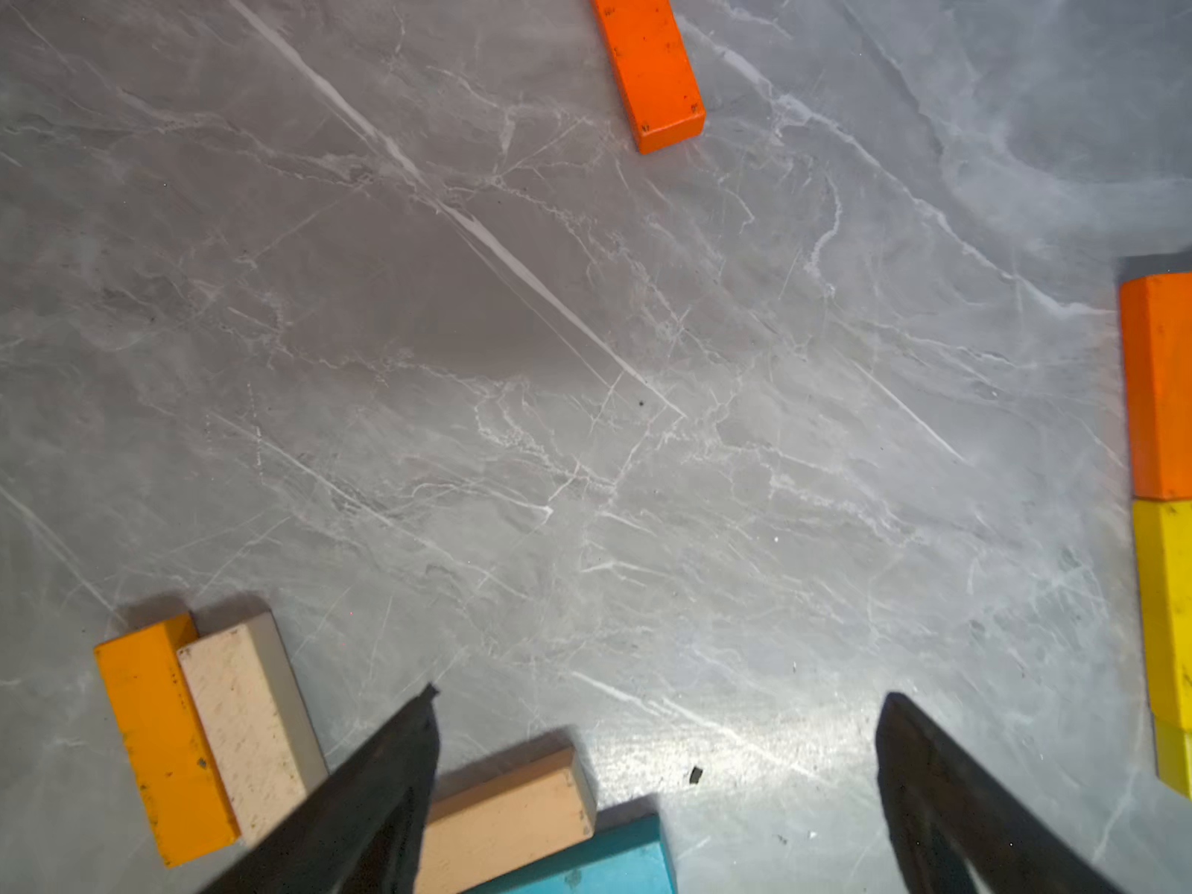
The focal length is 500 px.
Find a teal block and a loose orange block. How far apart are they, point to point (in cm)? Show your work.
Teal block: pixel (603, 858), depth ≈ 20.3 cm
Loose orange block: pixel (650, 69), depth ≈ 20.5 cm
Gap across the image ≈ 30.1 cm
Depth gap = 20.5 - 20.3 = 0.2 cm
Straight-line distance = √(gap across the image² + depth gap²) = √(30.1² + 0.2²) = 30.1 cm
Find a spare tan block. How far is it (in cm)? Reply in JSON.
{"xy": [503, 819], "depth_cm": 20.2}
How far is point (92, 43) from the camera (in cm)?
21.0
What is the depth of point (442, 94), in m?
0.21
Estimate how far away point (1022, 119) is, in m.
0.22
